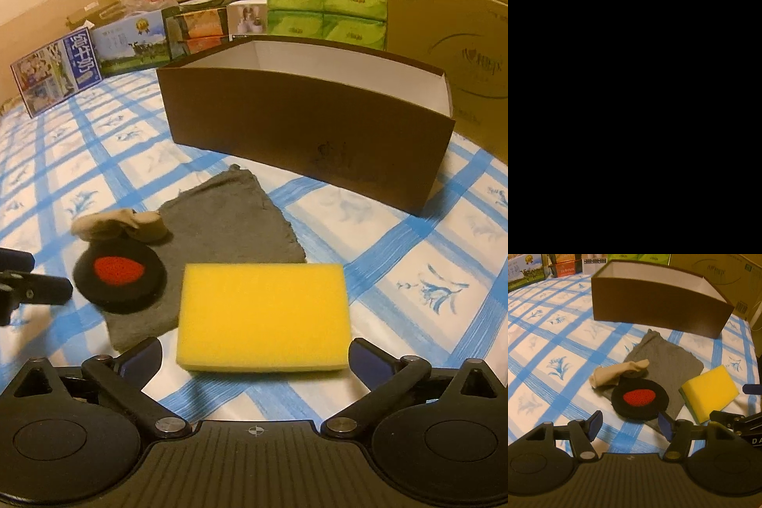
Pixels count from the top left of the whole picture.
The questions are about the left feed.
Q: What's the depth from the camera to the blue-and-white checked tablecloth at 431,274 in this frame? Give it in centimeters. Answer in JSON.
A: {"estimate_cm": 22.9}
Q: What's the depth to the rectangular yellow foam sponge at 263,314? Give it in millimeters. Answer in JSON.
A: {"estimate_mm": 173}
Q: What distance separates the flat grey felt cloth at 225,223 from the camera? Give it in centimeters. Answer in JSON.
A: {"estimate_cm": 27.0}
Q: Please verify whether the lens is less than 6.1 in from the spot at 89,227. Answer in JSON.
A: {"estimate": false}
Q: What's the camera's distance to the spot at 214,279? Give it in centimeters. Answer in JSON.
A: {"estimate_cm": 18.4}
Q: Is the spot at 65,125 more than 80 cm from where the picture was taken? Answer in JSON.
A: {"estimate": false}
